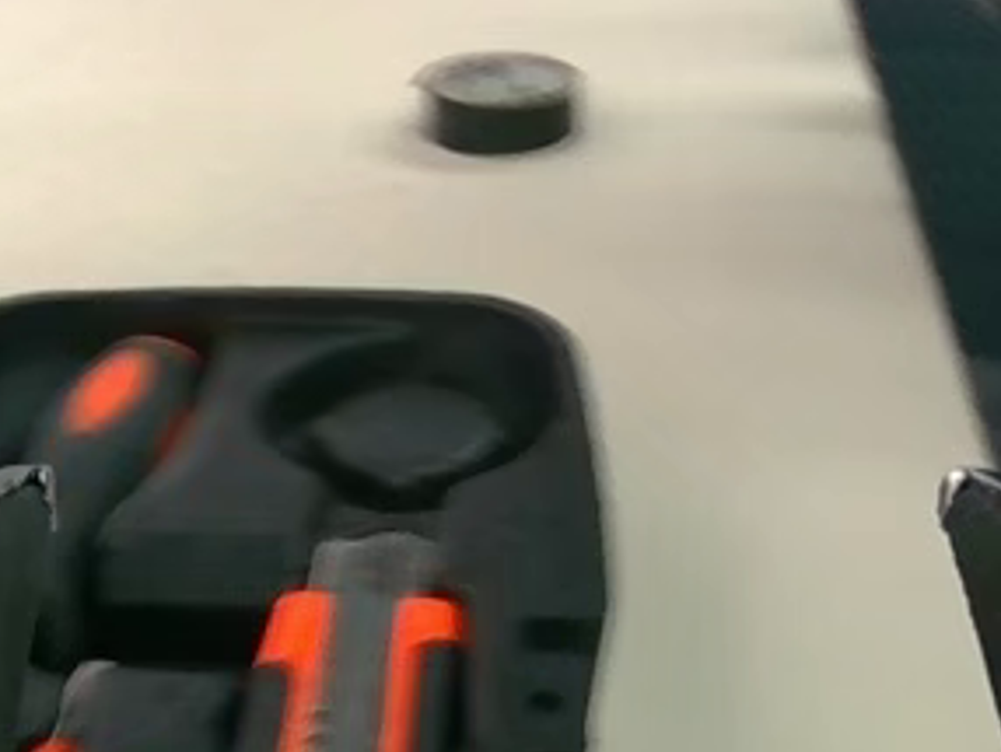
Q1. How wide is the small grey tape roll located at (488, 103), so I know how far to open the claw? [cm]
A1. 4.5 cm or so.

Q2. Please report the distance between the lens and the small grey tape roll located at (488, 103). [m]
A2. Around 0.413 m.

